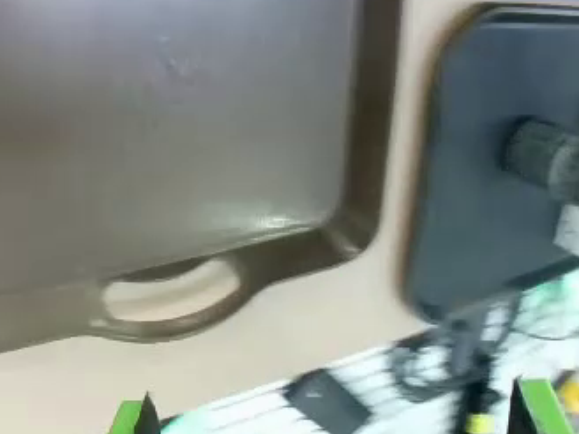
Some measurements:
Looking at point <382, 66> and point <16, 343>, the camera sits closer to point <16, 343>.
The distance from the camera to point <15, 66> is 11.4 inches.
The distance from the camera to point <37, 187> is 12.6 inches.
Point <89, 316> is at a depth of 13.7 inches.
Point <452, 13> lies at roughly 16.2 inches from the camera.
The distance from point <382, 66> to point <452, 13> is 3.1 inches.
